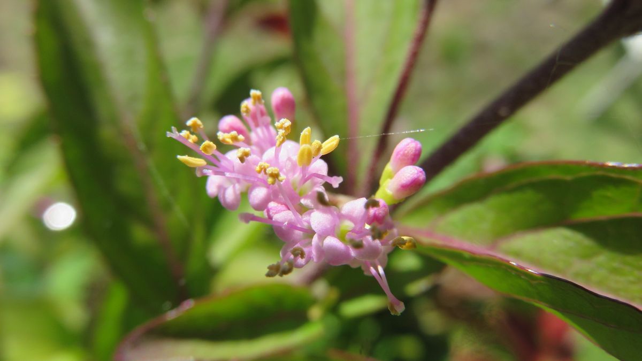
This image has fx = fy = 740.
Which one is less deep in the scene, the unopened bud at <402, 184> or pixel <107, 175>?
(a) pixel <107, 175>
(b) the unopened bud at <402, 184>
b
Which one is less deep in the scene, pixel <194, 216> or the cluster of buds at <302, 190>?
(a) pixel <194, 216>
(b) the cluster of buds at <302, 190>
b
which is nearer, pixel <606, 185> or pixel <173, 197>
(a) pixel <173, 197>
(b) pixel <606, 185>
b
